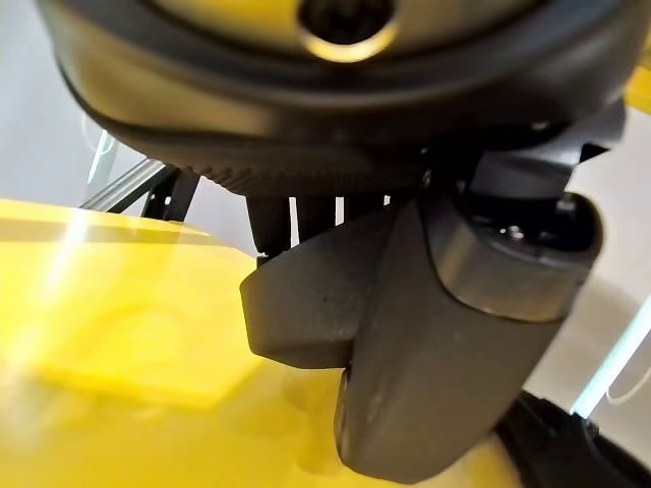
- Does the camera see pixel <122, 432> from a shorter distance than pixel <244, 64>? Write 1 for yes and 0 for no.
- 0
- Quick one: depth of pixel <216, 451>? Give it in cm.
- 8.6 cm
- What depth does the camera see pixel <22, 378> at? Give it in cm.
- 8.5 cm
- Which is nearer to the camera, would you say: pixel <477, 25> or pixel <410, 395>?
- Pixel <477, 25>
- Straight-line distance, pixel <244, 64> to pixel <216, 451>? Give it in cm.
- 9.4 cm
